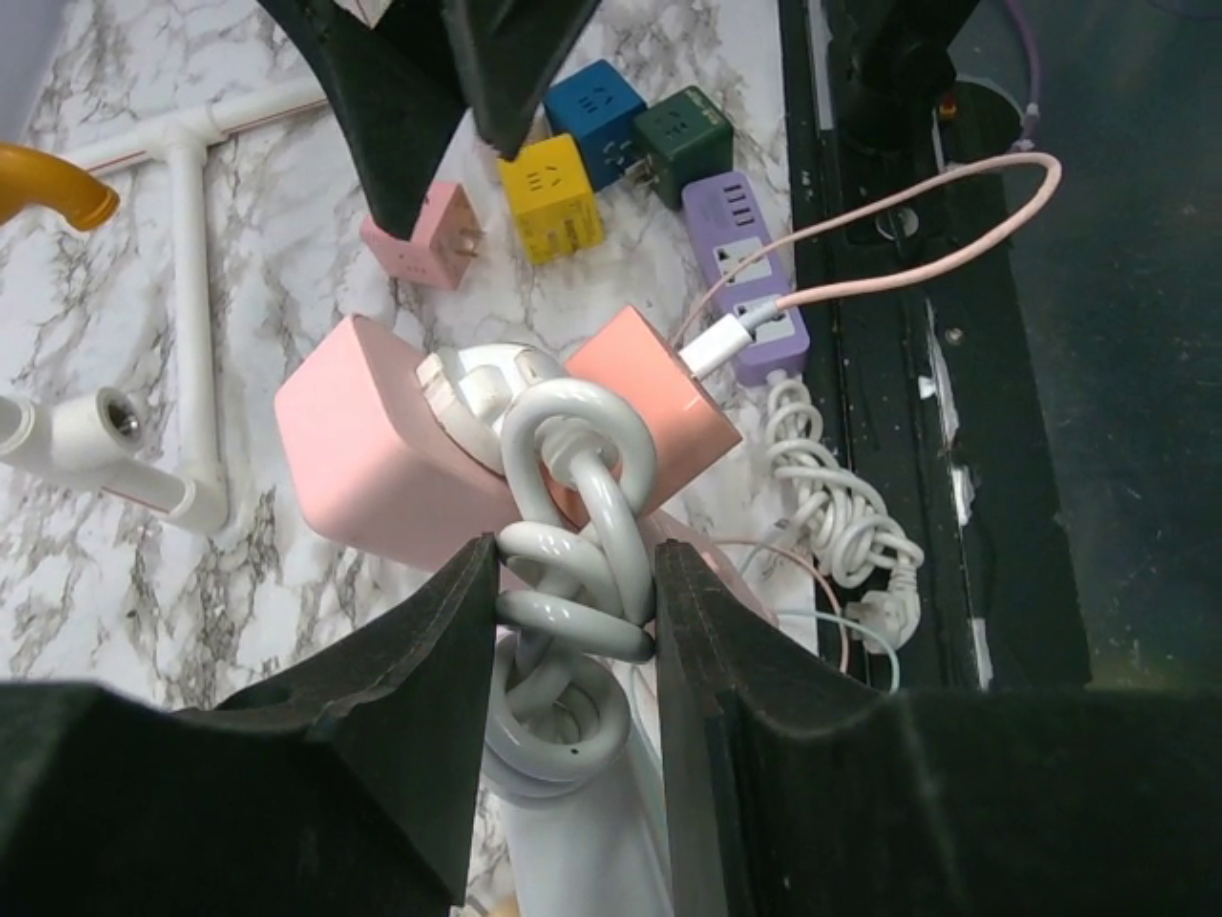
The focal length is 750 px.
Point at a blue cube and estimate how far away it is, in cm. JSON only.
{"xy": [592, 106], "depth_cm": 54.9}
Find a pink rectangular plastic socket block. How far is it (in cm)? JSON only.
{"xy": [440, 253], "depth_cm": 53.8}
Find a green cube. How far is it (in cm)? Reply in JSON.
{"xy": [680, 134], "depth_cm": 53.1}
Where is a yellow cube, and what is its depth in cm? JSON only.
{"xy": [548, 191], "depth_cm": 52.6}
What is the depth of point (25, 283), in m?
0.636
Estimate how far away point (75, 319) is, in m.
0.615
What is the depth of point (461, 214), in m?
0.552
